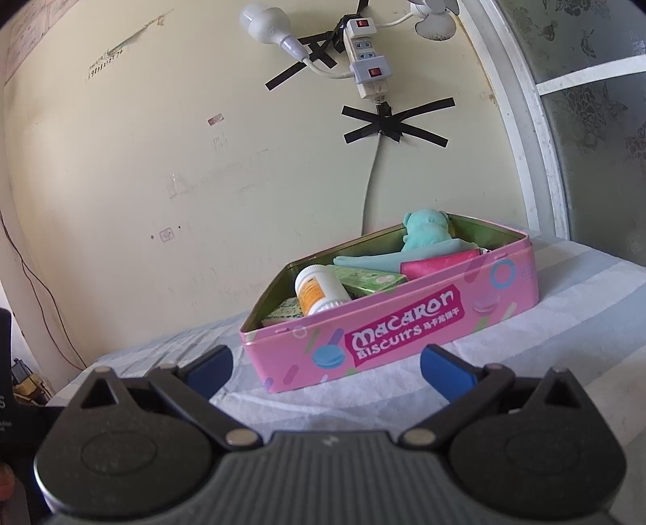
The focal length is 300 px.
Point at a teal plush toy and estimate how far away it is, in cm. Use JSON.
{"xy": [427, 226], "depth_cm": 45.1}
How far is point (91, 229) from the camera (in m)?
0.565
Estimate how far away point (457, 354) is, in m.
0.241
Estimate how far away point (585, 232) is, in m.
0.438
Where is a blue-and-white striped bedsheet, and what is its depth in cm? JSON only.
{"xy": [586, 325], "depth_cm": 18.8}
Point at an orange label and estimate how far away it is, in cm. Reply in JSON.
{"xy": [310, 292], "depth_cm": 29.7}
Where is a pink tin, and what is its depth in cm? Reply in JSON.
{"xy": [380, 328], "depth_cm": 25.8}
